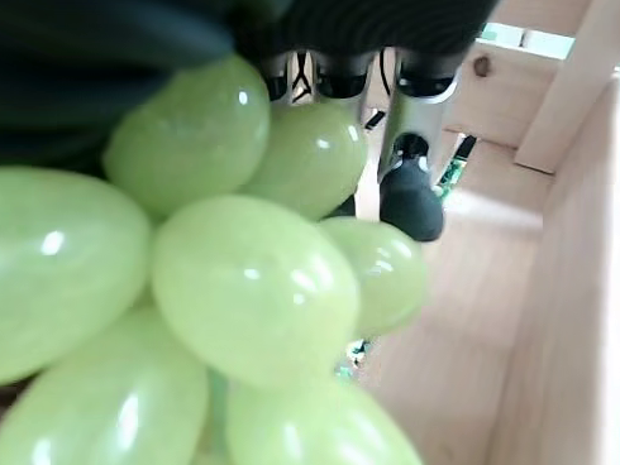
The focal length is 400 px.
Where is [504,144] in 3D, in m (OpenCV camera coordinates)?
(0.182, -0.082, 0.401)

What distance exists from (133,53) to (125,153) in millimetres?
18

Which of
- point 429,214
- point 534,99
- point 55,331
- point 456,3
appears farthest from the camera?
point 534,99

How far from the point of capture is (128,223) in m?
0.061

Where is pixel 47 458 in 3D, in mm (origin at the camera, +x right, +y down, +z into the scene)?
(-37, 31, 51)

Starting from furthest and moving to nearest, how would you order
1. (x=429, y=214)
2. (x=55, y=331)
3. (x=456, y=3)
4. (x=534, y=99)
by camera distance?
1. (x=534, y=99)
2. (x=429, y=214)
3. (x=456, y=3)
4. (x=55, y=331)

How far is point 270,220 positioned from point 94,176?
31 millimetres

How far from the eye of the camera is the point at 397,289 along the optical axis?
0.083 m

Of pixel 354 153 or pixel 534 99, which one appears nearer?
pixel 354 153

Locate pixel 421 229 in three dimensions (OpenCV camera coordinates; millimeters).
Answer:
(31, -1, 115)

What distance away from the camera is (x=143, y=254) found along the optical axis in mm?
63

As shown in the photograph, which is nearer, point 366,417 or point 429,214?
point 366,417

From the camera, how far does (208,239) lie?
0.062 metres

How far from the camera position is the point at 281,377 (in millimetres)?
59

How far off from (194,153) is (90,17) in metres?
0.024

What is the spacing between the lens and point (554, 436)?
0.150 metres

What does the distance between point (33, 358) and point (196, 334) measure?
0.077ft

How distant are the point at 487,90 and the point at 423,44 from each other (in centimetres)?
33.0

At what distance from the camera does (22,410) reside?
58 millimetres

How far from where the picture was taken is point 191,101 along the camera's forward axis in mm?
63

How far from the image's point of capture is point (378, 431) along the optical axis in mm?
64

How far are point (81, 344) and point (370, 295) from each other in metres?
0.054
